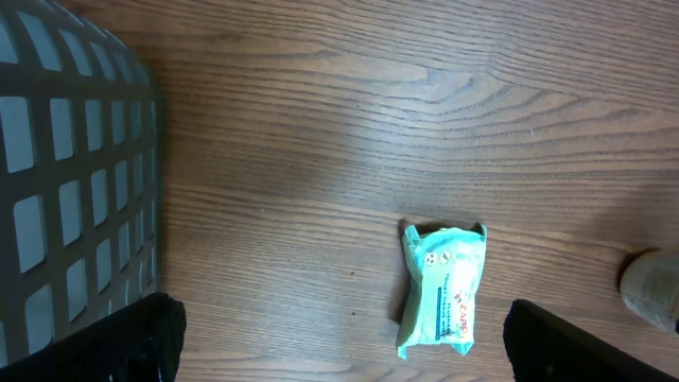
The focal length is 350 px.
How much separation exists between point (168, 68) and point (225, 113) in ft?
0.174

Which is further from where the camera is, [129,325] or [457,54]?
[457,54]

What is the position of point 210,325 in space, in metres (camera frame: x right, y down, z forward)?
(-0.123, 0.125, 0.323)

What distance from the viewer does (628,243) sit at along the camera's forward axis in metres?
0.319

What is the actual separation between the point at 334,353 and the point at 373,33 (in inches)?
11.47

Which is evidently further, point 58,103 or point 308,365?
point 308,365

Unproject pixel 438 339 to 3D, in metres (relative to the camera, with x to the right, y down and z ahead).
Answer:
(0.084, 0.127, 0.297)

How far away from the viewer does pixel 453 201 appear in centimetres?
30.1

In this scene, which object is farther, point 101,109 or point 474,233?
point 474,233

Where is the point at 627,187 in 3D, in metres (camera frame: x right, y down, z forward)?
(0.256, -0.004, 0.305)

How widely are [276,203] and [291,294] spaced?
0.089m

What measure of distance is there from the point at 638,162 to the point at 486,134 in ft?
0.466

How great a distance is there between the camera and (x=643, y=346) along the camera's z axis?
351mm

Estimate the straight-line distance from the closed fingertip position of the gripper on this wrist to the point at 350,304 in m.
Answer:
0.239

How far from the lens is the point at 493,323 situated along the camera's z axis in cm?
33.6

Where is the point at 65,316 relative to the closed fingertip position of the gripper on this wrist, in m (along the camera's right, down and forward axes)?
(-0.117, 0.020, 0.051)

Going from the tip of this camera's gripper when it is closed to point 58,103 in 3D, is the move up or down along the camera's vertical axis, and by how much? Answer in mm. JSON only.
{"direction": "up", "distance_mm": 69}

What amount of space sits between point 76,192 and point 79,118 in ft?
0.107

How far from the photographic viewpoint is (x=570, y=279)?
0.327 metres

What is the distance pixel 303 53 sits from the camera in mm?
264

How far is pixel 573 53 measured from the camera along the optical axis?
10.75 inches

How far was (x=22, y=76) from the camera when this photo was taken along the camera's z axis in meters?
0.115

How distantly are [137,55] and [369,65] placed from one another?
0.175 metres

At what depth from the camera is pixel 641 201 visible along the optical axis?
0.309 meters

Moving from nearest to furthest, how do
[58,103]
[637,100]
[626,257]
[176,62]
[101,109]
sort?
[58,103] → [101,109] → [176,62] → [637,100] → [626,257]

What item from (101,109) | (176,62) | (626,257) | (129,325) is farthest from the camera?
(626,257)

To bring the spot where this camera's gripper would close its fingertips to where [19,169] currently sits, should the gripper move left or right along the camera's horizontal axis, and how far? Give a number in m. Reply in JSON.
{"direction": "left", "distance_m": 0.108}
